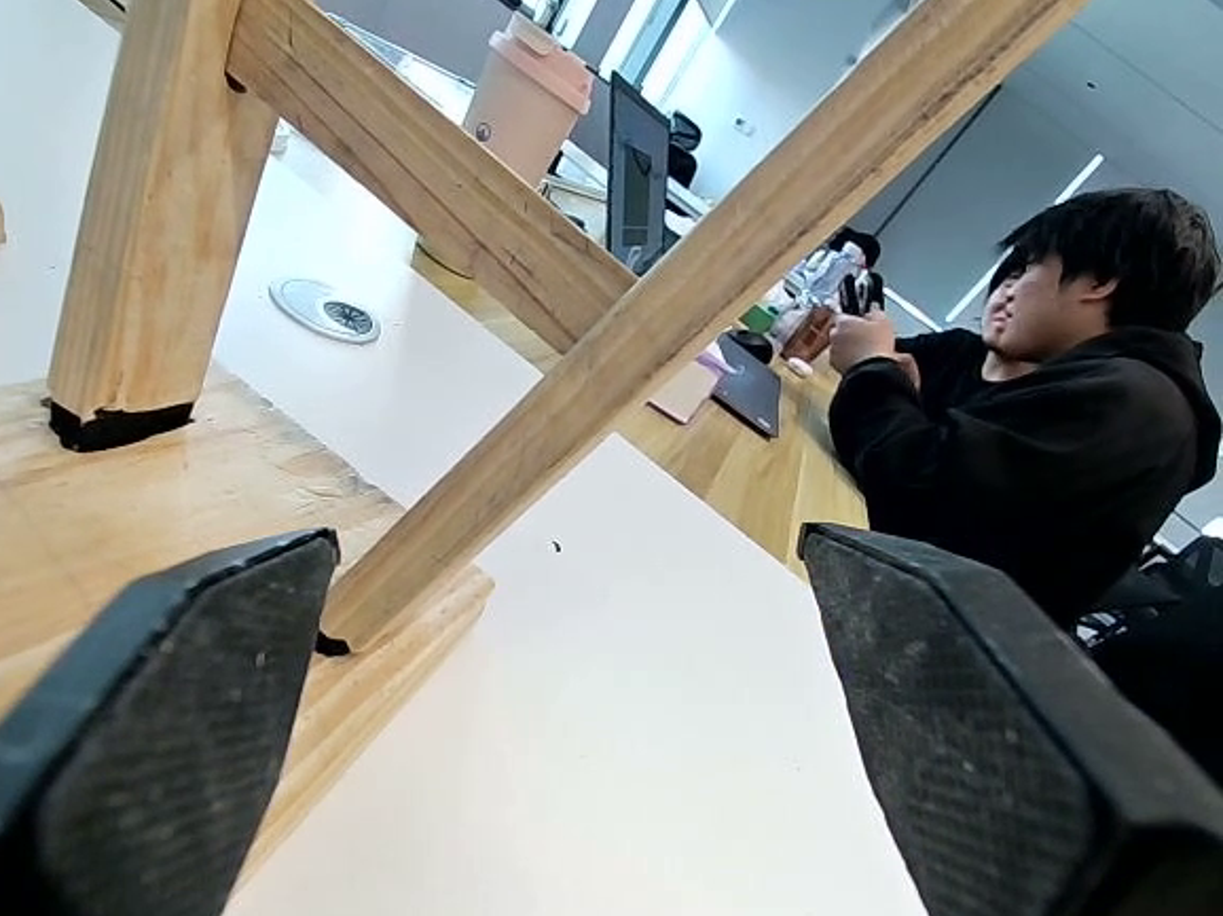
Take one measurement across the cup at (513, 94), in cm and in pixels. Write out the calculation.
True span ≈ 7.9 cm
Endpoints: (482, 74), (571, 130)
Span in the image = √((571 − 482)² + (130 − 74)²) = 105 px
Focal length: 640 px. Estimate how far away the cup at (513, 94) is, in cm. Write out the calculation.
Distance = focal length × true span / span in the image = 640 × 7.9 / 105 = 48.2 cm
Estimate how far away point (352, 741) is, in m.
0.178
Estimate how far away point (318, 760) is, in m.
0.165
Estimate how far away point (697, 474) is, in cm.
56.1
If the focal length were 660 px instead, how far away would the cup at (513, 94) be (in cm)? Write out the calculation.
Distance = focal length × true span / span in the image = 660 × 7.9 / 105 = 49.7 cm
